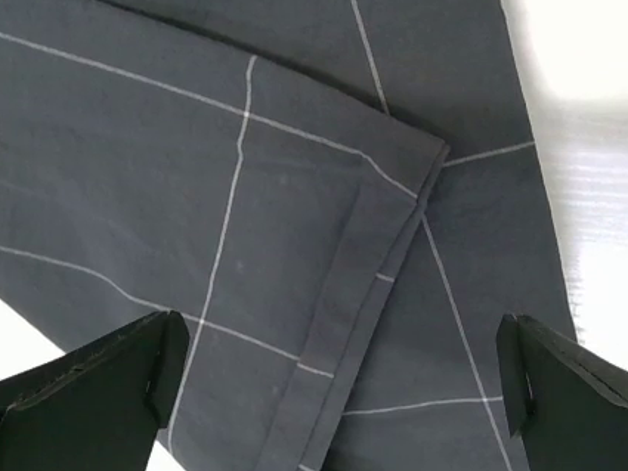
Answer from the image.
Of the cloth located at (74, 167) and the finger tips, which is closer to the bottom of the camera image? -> The finger tips are nearer the bottom of the camera image than the cloth located at (74, 167).
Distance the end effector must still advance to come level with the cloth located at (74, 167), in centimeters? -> The fingertips would come level with the cloth located at (74, 167) after a forward move of 8.5 cm.
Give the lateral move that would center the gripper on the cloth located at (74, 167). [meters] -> Lining my fingers up with the cloth located at (74, 167) takes a sideways move of 0.105 m left.
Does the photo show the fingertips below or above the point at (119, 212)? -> The fingertips appear below the point at (119, 212) in the photo.
